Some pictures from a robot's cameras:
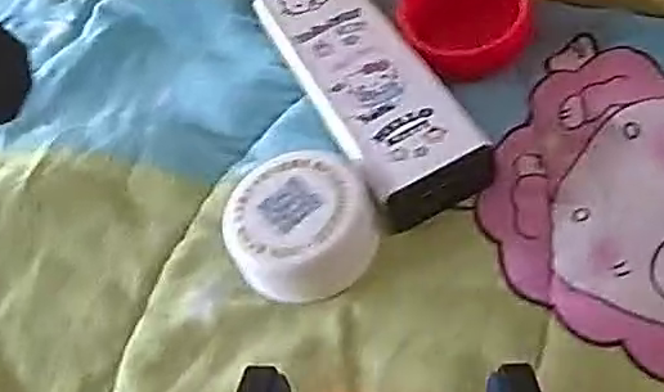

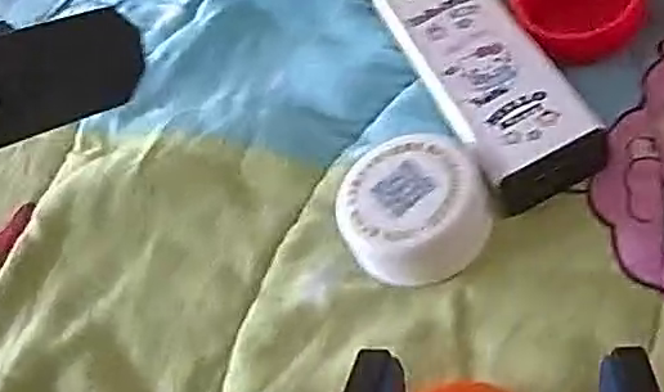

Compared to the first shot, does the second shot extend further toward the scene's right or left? Left.
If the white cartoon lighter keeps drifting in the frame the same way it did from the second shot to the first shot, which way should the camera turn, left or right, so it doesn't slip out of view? Left.
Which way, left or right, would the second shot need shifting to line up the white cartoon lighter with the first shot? Left.
